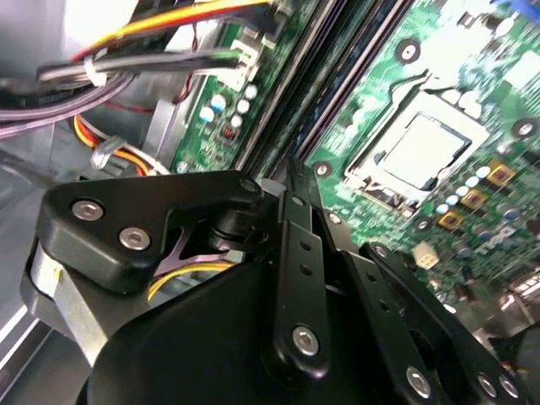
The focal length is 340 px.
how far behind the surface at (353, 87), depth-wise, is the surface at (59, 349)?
0.032 m
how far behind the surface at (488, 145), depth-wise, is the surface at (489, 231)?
0.028 m
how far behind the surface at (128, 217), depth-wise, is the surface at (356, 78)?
0.084 m
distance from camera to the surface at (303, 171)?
0.161 m
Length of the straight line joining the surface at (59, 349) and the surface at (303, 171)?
0.179 m
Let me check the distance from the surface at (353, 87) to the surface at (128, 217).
0.130 m
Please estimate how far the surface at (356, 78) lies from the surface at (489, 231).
0.130 m
